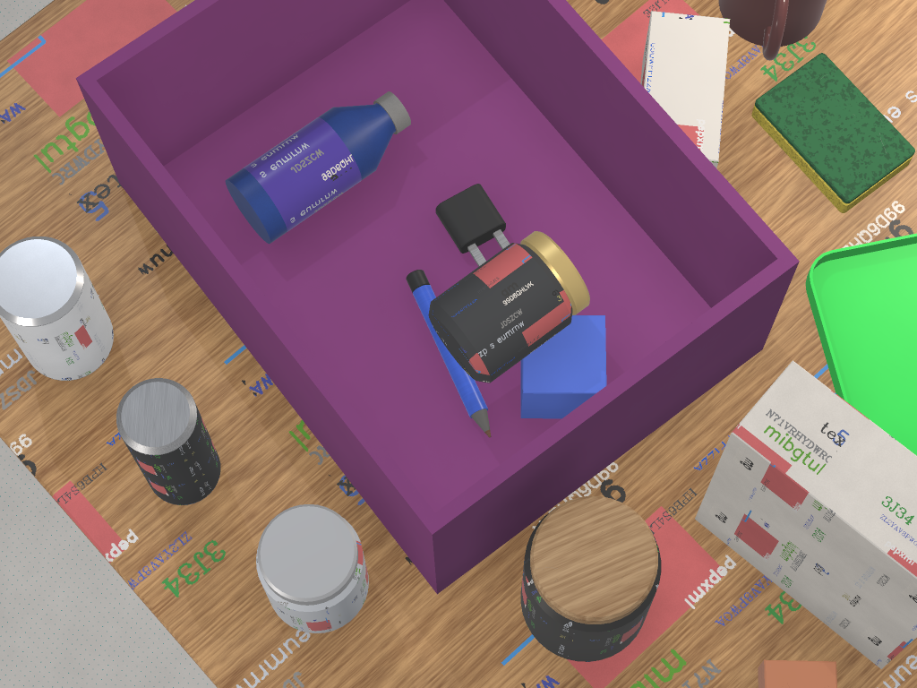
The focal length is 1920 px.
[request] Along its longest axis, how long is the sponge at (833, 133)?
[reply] around 0.1 m
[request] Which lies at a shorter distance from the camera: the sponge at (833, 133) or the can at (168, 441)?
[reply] the can
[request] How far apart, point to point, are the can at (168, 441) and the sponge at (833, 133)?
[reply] around 0.6 m
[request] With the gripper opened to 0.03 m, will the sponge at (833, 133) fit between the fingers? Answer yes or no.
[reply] no
